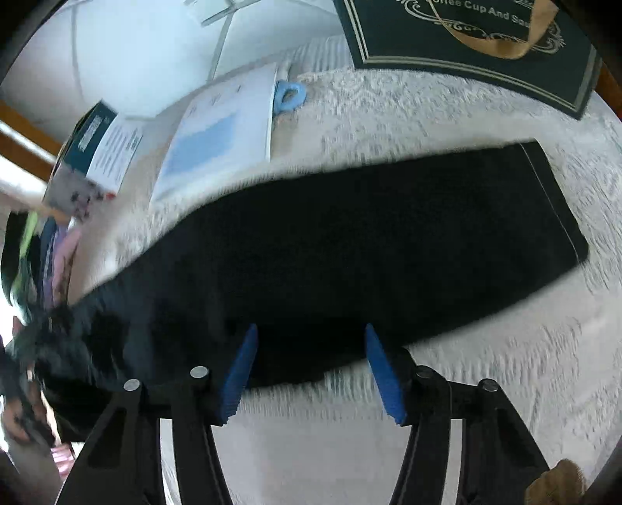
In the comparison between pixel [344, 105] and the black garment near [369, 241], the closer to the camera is the black garment near [369, 241].
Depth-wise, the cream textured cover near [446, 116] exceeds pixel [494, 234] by 3.3 cm.
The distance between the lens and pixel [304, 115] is 19.1 cm.
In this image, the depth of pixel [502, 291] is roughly 10.4 cm.
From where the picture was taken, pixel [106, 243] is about 26.7 cm away.
